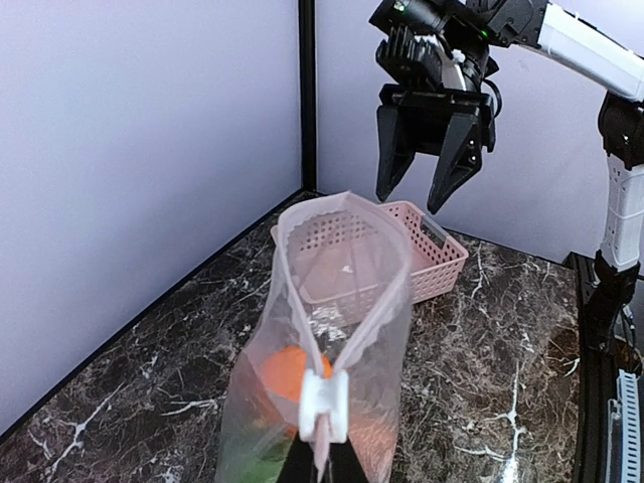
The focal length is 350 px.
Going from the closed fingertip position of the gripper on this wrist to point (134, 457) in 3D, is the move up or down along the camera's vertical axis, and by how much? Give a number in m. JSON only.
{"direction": "down", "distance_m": 0.219}

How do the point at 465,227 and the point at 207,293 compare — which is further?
the point at 465,227

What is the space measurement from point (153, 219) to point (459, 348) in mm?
547

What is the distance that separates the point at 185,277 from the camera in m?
0.66

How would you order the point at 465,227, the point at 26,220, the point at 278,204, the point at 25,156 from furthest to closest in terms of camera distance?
the point at 278,204 > the point at 465,227 > the point at 26,220 > the point at 25,156

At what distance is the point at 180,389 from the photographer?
43.3 centimetres

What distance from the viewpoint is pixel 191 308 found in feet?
1.86

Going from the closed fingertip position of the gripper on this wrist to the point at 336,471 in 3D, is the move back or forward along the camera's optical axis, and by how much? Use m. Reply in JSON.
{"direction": "back", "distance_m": 0.031}

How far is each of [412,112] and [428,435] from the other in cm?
37.4

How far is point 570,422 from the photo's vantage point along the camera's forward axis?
1.154ft

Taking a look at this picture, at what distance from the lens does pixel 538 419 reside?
0.37 metres

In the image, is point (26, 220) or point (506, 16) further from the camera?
point (26, 220)

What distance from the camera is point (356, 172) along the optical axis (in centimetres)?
89.1

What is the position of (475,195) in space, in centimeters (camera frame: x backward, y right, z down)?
(-74.8, 38.1, -11.2)

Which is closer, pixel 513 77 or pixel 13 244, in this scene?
pixel 13 244

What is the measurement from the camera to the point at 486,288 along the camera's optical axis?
0.59m

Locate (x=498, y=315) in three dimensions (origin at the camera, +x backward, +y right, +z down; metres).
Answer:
(-0.534, 0.322, 0.126)

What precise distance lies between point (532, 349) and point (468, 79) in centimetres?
43.4

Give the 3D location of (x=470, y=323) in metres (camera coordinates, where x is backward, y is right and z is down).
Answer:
(-0.526, 0.262, 0.134)

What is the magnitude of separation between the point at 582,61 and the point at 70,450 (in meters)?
0.78

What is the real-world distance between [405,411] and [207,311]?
0.35 metres

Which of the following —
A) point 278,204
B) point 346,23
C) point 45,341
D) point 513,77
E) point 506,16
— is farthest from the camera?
point 278,204

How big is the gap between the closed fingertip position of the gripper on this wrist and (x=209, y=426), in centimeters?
37.5

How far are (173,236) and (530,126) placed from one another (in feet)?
2.48

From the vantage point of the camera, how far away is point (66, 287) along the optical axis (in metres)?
0.43

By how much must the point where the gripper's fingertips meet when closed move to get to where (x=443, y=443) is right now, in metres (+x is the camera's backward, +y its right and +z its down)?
(-0.271, 0.161, 0.197)

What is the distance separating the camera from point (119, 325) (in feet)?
1.76
